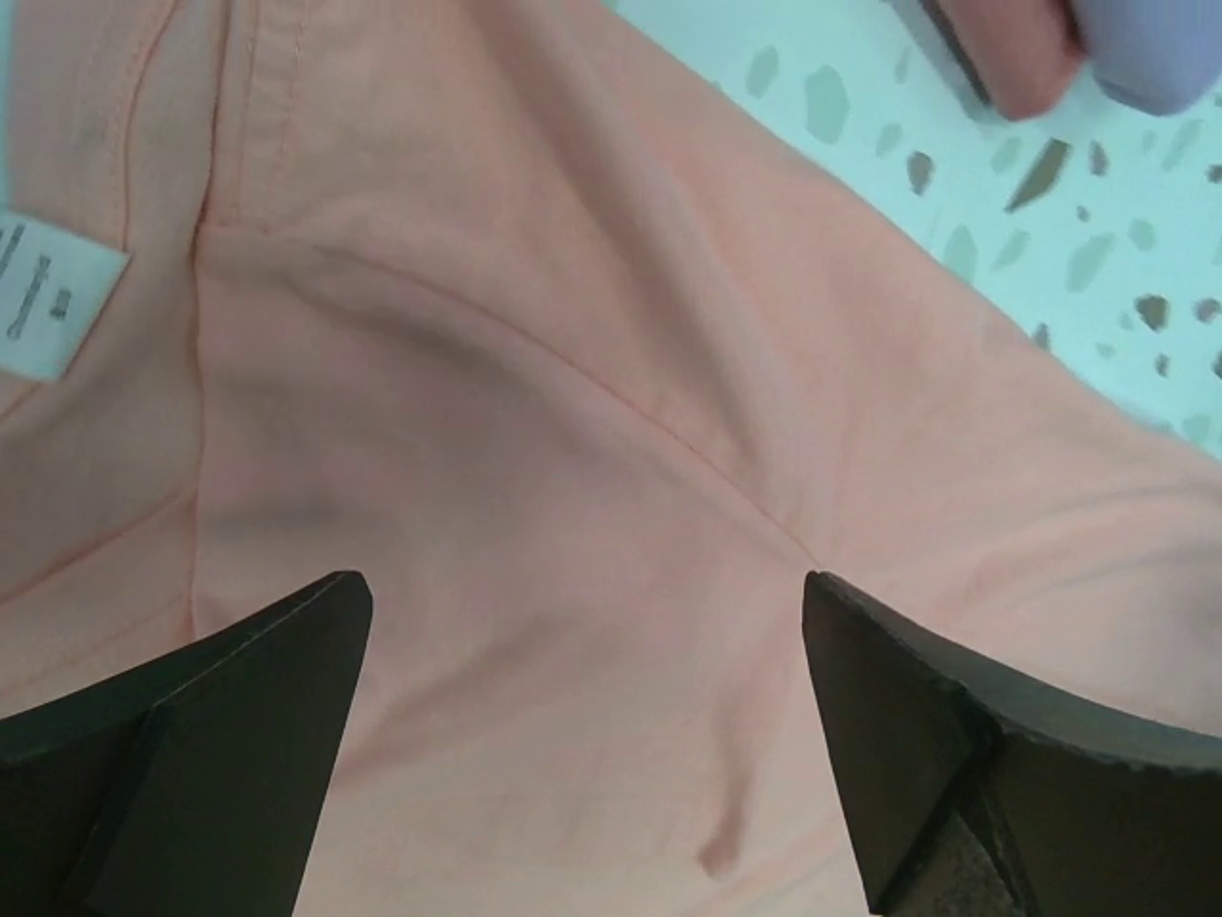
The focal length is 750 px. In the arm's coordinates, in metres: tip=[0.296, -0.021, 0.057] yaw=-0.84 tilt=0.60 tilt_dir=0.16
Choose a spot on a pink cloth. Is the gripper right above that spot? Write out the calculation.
Pink cloth: pixel (485, 323)
Going straight down, the gripper lands at: (522, 499)
Error right in the image ≈ -0.007 m
Error up in the image ≈ 0.045 m
Image right, in the arm's axes = (cos(yaw), sin(yaw)) = (cos(-0.84), sin(-0.84)) = (0.667, -0.745)
Image up, in the arm's axes = (-sin(yaw), cos(yaw)) = (0.745, 0.667)
Move = error right × image right + error up × image up = -0.007 × (0.667, -0.745) + 0.045 × (0.745, 0.667) = (0.029, 0.035) m
New position = tip + move = (0.296, -0.021) + (0.029, 0.035) = (0.325, 0.014) m
Length of the move = √(0.029² + 0.035²) = 0.045 m
Lined up (within 0.02 m)? 0.045 ≥ 0.02, so no
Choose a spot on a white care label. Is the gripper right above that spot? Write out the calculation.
White care label: pixel (58, 276)
Going straight down, the gripper lands at: (522, 499)
Error right in the image ≈ -0.083 m
Error up in the image ≈ 0.061 m
Image right, in the arm's axes = (cos(yaw), sin(yaw)) = (cos(-0.84), sin(-0.84)) = (0.667, -0.745)
Image up, in the arm's axes = (-sin(yaw), cos(yaw)) = (0.745, 0.667)
Move = error right × image right + error up × image up = -0.083 × (0.667, -0.745) + 0.061 × (0.745, 0.667) = (-0.010, 0.103) m
New position = tip + move = (0.296, -0.021) + (-0.010, 0.103) = (0.286, 0.082) m
Length of the move = √((-0.010)² + 0.103²) = 0.103 m
Lined up (within 0.02 m)? 0.103 ≥ 0.02, so no
